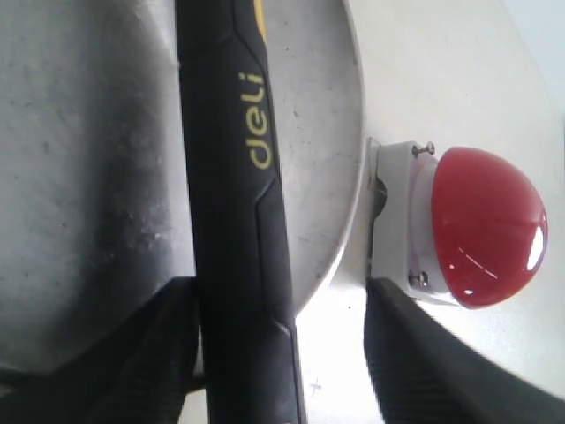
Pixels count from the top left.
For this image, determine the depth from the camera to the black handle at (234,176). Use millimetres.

The depth is 103 mm.

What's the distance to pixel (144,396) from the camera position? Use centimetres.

Maybe 7.6 cm.

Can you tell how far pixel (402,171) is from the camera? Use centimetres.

I'd say 23.9 cm.

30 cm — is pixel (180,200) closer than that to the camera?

Yes.

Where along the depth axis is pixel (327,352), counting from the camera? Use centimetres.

20.5 cm or so.

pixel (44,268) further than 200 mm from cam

No.

